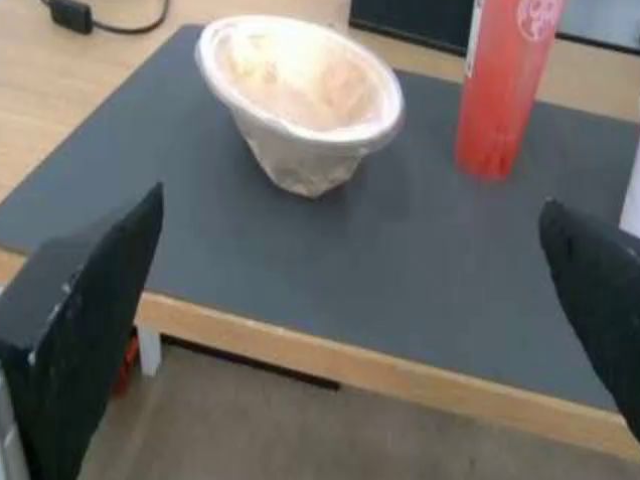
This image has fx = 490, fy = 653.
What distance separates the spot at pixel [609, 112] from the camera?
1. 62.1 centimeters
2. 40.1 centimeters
1.
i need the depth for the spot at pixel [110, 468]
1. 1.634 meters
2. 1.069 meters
2.
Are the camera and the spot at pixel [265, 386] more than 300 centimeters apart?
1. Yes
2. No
2.
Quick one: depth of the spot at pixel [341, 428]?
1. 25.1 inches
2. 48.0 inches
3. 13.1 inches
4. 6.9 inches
2.
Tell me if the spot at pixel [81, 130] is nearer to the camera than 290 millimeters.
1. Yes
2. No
2.
